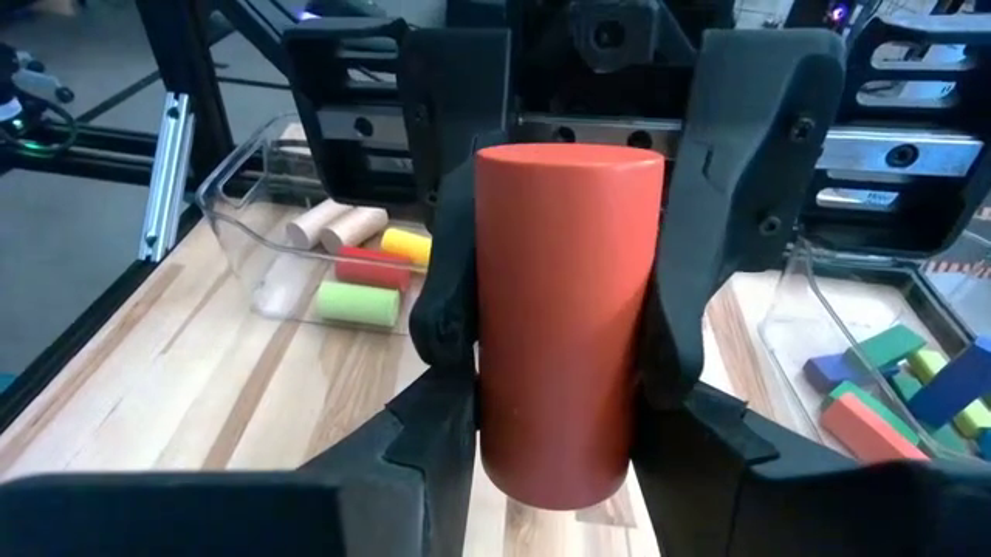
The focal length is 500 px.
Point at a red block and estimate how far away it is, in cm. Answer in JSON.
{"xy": [380, 271], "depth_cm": 41.4}
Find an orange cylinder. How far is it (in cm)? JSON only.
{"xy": [565, 194], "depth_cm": 6.9}
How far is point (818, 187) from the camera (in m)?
0.138
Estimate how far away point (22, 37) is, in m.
2.608
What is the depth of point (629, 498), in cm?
32.6
